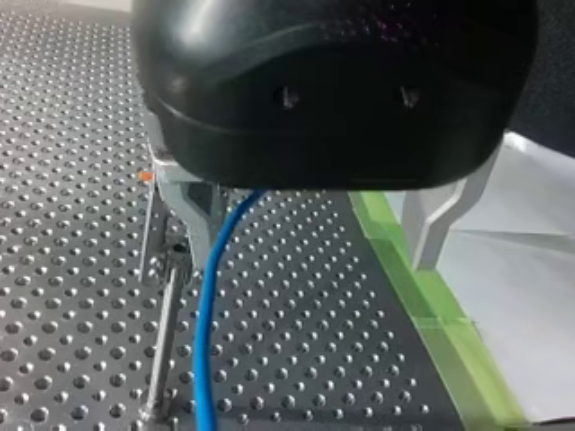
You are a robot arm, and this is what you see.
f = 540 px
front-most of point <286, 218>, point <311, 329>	point <311, 329>
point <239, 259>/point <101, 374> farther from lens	point <239, 259>
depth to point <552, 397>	0.390 metres
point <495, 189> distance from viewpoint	0.647 metres
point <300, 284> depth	0.417 metres
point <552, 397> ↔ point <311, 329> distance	0.178 metres
